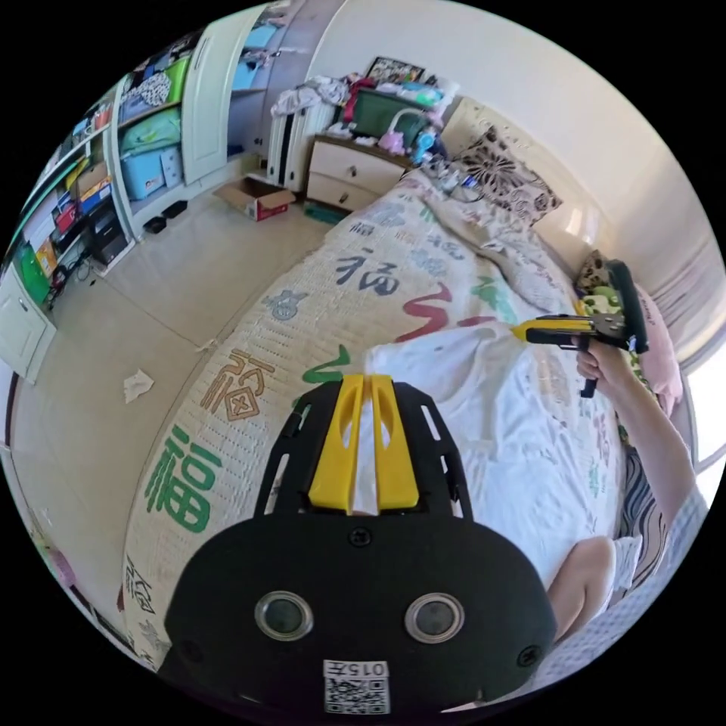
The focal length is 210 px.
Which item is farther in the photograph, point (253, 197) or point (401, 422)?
point (253, 197)

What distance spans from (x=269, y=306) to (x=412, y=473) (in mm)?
240

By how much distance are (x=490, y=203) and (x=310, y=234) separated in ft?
2.756

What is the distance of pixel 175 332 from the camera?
0.537 meters

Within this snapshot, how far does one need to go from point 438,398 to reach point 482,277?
1.046 feet

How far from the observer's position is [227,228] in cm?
76.7

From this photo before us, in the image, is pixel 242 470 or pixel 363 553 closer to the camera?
pixel 363 553

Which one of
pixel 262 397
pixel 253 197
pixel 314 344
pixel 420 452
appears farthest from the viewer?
pixel 253 197

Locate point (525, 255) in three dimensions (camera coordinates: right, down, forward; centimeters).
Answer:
(62.6, -44.3, 61.4)

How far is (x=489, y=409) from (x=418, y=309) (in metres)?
0.165

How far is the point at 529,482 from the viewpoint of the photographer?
8.63 inches

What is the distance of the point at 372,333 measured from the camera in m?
0.244

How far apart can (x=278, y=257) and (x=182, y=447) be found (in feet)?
2.811

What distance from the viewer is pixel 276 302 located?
0.239 m

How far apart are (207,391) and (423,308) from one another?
0.284m

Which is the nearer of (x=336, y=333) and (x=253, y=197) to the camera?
(x=336, y=333)

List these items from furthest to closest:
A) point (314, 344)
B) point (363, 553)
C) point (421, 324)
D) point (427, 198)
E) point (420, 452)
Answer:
1. point (427, 198)
2. point (421, 324)
3. point (314, 344)
4. point (420, 452)
5. point (363, 553)

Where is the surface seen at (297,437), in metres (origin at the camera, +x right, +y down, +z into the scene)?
(-0.027, 0.027, 0.080)

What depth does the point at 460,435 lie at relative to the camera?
0.718 ft

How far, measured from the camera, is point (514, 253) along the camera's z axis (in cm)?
58.7

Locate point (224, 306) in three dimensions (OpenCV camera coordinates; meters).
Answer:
(-0.489, -0.220, 0.627)

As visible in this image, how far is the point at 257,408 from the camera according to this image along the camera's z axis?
0.178 metres

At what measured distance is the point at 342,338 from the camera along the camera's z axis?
0.760 ft
